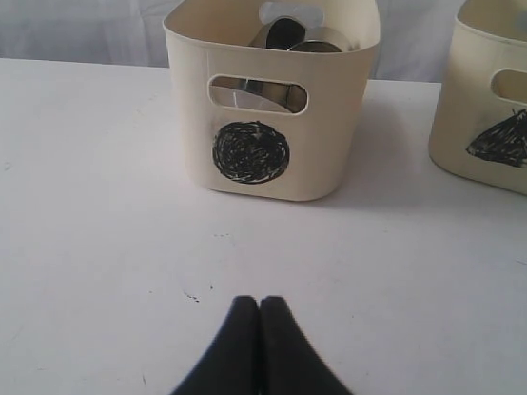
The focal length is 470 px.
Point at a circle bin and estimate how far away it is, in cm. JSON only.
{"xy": [331, 142], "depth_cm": 39.4}
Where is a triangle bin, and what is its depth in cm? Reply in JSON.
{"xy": [510, 113], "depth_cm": 40.5}
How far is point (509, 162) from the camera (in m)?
0.435
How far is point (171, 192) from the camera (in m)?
0.442
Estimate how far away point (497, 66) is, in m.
0.383
